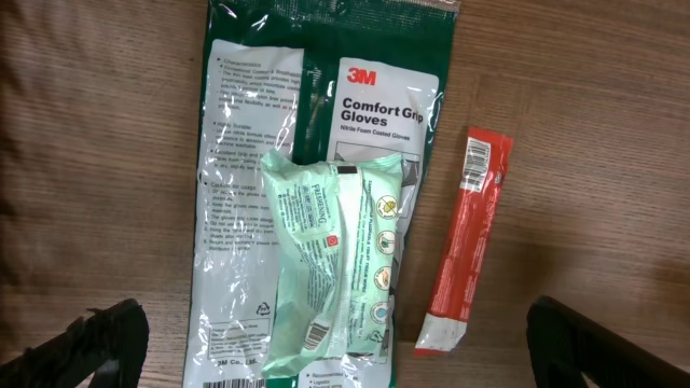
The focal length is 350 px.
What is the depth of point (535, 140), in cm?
23.2
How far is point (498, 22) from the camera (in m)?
0.219
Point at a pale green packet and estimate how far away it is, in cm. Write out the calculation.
Position in the image: (331, 197)
Opposite edges: (332, 162), (332, 356)
Span in pixels = 356 − 162 = 194 px
Physical span ≈ 10.8 cm
Distance = focal length × physical span / span in pixels = 350 × 10.8 / 194 = 19.5 cm
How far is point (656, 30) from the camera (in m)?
0.233
